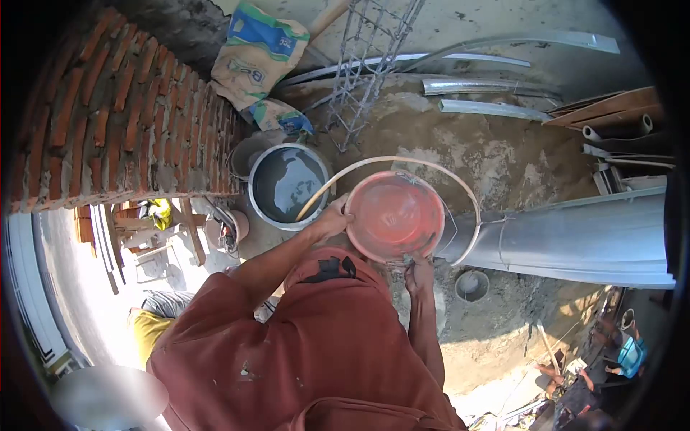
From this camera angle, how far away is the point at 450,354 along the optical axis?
1.46m

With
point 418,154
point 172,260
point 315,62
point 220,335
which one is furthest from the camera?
point 172,260

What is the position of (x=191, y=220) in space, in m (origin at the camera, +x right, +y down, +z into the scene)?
(-0.882, -0.012, 1.064)

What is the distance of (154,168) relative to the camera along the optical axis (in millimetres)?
483

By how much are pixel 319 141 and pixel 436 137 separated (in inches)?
28.44

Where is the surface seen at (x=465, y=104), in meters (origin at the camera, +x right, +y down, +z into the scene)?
(0.468, -0.454, 0.672)

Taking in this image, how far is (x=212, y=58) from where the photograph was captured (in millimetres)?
699

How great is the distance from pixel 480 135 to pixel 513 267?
0.85m

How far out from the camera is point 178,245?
140.0 cm

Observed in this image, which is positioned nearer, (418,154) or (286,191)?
(286,191)

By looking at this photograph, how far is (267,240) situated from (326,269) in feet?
3.61

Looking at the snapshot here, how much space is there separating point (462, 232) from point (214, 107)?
139.9 centimetres

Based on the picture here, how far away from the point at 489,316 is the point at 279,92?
6.823ft

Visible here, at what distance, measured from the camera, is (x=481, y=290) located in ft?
4.13

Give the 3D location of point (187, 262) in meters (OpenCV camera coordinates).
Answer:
(-1.239, 0.314, 1.411)

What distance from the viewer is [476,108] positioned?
2.244 ft

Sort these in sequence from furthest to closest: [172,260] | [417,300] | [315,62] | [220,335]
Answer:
[172,260] > [315,62] > [417,300] > [220,335]

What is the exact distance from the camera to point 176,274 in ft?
4.75

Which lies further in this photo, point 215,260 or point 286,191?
point 215,260

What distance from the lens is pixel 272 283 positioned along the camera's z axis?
1.294 feet

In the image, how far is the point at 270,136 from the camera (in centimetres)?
113.4

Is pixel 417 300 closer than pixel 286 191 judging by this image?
Yes

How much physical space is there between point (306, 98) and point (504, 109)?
3.447 ft
